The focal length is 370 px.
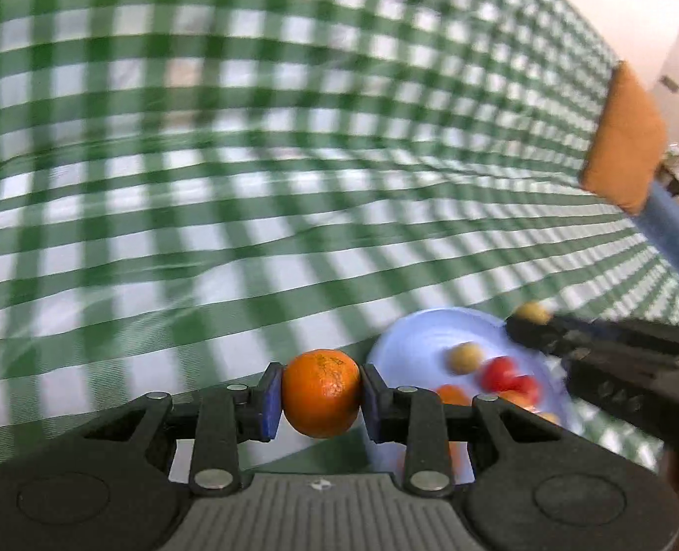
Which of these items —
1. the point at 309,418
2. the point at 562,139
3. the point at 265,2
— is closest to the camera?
the point at 309,418

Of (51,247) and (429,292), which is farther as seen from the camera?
(429,292)

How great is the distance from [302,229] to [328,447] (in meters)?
0.197

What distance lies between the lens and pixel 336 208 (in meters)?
0.375

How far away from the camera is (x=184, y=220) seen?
0.294 m

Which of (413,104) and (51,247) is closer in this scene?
(51,247)

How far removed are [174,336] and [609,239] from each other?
2.876 feet

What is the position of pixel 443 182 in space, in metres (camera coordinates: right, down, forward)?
(0.140, -0.125, 0.469)

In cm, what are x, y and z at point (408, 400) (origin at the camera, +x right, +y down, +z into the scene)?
(2.0, 3.7, 10.2)

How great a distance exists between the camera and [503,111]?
570 mm

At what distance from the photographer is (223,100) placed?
0.356m

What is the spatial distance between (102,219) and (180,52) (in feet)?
0.612

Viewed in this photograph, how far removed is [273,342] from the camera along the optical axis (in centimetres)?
25.0

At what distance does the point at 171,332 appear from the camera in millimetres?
225

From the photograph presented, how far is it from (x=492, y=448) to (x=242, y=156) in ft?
1.227

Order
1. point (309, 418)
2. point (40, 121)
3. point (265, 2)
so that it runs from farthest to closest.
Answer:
1. point (265, 2)
2. point (40, 121)
3. point (309, 418)

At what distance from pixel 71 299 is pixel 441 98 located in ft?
1.753

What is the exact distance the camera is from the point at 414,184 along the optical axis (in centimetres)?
44.9

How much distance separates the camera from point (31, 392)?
15.6cm

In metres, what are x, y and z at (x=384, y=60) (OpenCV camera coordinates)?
(0.062, -0.281, 0.419)

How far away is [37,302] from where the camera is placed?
19.0cm

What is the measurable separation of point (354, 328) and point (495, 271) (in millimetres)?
212

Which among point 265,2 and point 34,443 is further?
point 265,2
